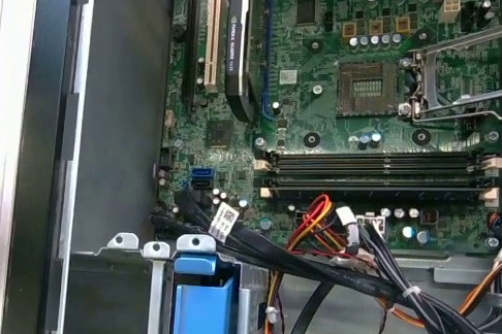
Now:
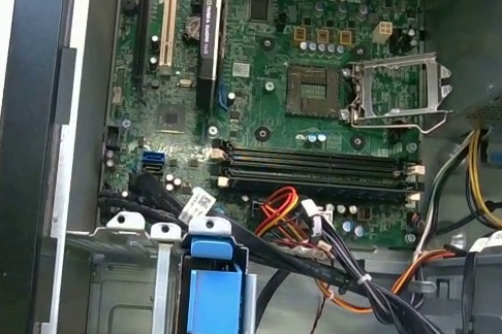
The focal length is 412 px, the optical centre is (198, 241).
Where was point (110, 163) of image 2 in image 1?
[162, 182]
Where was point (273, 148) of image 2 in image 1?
[321, 154]
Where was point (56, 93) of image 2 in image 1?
[61, 134]
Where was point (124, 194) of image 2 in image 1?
[175, 210]
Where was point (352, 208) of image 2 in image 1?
[413, 212]
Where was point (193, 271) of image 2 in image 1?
[179, 286]
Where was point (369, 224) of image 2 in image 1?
[437, 228]
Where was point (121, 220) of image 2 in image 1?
[119, 240]
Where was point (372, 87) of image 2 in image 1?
[438, 73]
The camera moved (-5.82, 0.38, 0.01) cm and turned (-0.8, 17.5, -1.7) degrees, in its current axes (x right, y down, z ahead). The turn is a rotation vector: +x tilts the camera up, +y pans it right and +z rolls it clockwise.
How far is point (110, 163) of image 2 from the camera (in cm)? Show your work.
Same point in image 1: (162, 182)
Lens distortion: small
Corrected for the turn = (162, 182) rotated by (0.8, -17.5, 1.7) degrees = (29, 168)
Shift in x = 29 - 110 = -81 px
Pixels from centre = 29 - 198 = -169 px
Depth = (focal length · move right - pixels from centre · move ahead) / shift = (412 · (-5.82) - (-169) · 0.01) / (-81) = (-2397.84 - (-1.69)) / (-81) = -2396.15 / (-81) = 29.6 cm
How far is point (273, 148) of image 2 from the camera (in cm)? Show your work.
Same point in image 1: (321, 154)
Lens distortion: small
Corrected for the turn = (321, 154) rotated by (0.8, -17.5, 1.7) degrees = (194, 153)
Shift in x = 194 - 273 = -79 px
Pixels from centre = 194 - 198 = -4 px
Depth = (focal length · move right - pixels from centre · move ahead) / shift = (412 · (-5.82) - (-4) · 0.01) / (-79) = (-2397.84 - (-0.04)) / (-79) = -2397.8 / (-79) = 30.4 cm
